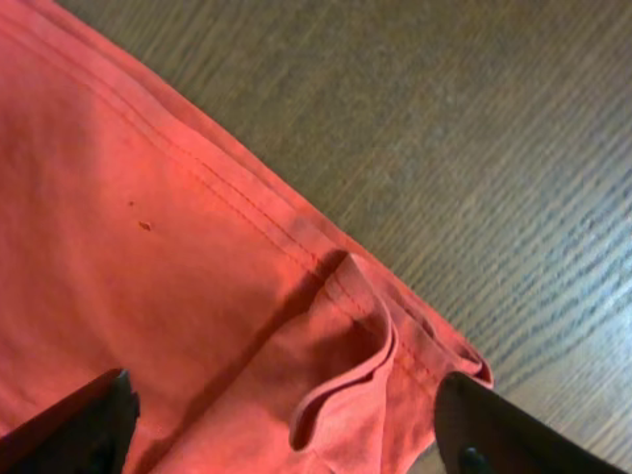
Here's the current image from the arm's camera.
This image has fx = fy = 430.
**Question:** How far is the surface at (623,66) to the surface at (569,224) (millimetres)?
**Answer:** 56 millimetres

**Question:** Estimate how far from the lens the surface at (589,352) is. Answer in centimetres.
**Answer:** 15.7 centimetres

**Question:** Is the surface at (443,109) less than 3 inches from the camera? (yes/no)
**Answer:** No

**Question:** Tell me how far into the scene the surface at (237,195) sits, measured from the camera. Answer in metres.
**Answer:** 0.167 metres

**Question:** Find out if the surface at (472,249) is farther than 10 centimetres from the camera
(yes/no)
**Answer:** Yes

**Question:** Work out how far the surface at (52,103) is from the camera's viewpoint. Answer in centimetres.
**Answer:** 17.5 centimetres

